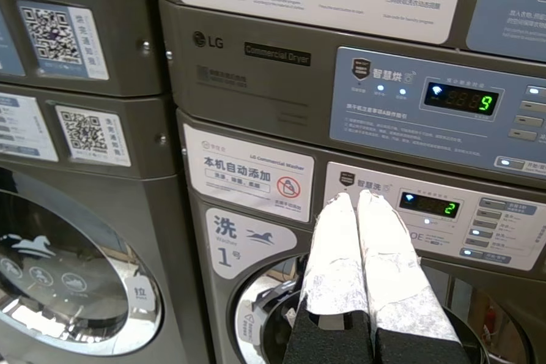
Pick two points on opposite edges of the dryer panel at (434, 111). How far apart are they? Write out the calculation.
Physical size ≈ 13.1 cm
Opposite edges: (426, 169), (445, 47)
Size in the image = √((445 − 426)² + (169 − 47)²) = 123 px
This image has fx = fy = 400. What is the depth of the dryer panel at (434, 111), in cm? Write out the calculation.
Distance from the camera = focal length × physical size / size in the image = 400 × 13.1 / 123 = 42.6 cm
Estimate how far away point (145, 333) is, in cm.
87.9
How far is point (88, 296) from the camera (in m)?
0.852
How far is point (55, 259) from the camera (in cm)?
80.1
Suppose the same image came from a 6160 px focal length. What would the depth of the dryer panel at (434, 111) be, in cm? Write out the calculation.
Distance from the camera = focal length × physical size / size in the image = 6160 × 13.1 / 123 = 656.1 cm
